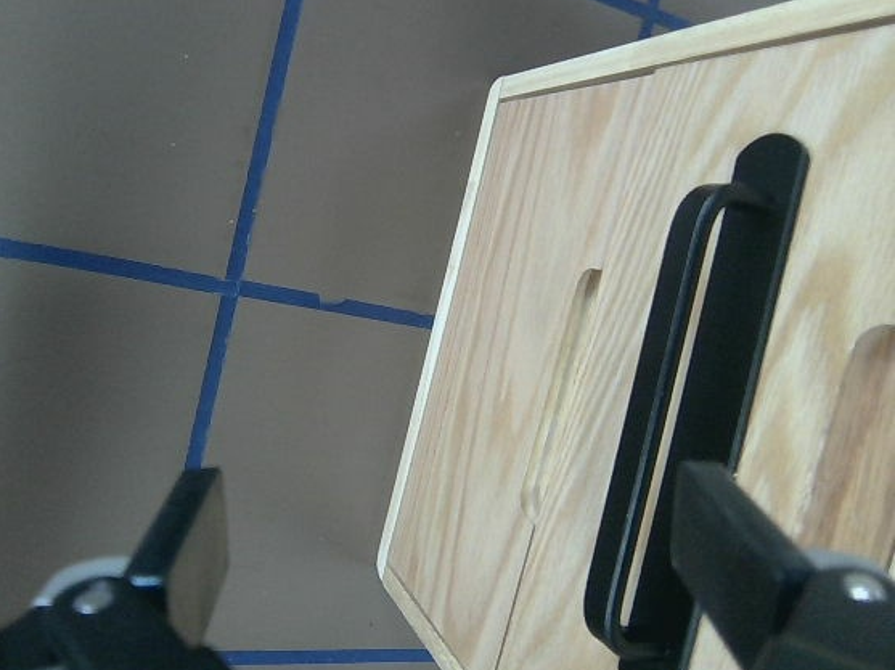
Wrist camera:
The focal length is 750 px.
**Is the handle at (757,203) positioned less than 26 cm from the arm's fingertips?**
yes

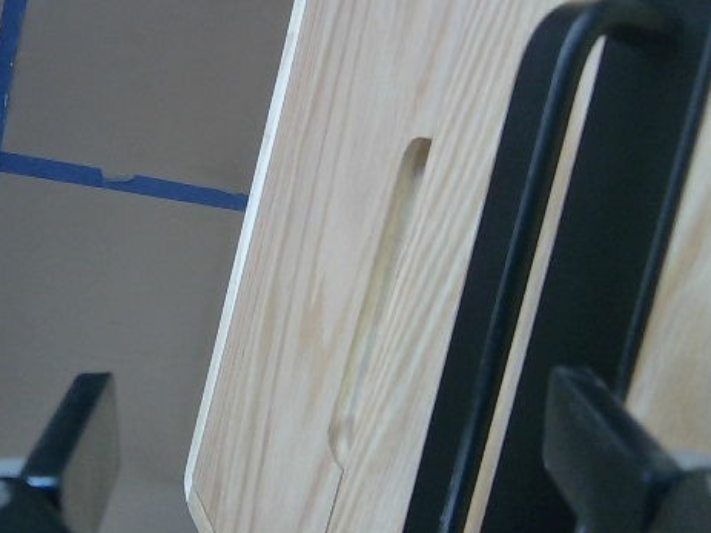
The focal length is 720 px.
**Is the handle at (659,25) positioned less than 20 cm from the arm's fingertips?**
yes

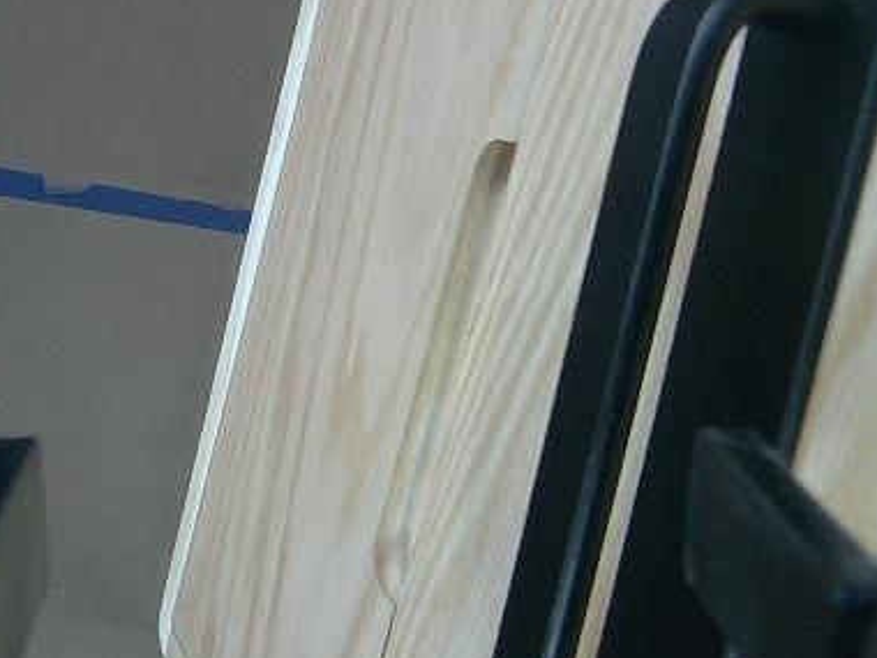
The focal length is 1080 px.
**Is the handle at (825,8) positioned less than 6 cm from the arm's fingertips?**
no

